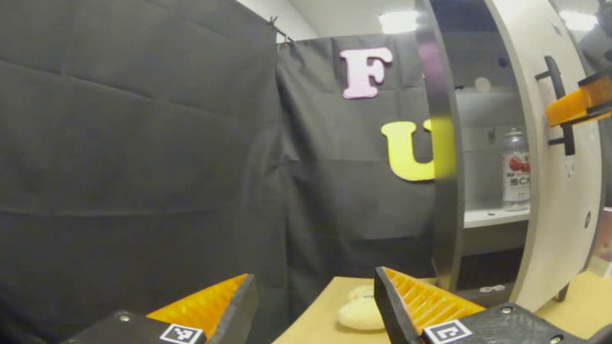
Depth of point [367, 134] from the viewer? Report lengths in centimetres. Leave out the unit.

130.1

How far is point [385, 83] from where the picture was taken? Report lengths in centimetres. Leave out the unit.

132.6

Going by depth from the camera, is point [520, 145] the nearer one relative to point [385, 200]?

yes

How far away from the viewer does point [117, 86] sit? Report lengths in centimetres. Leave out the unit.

59.8

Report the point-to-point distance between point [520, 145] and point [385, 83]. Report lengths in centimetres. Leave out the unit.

102.0

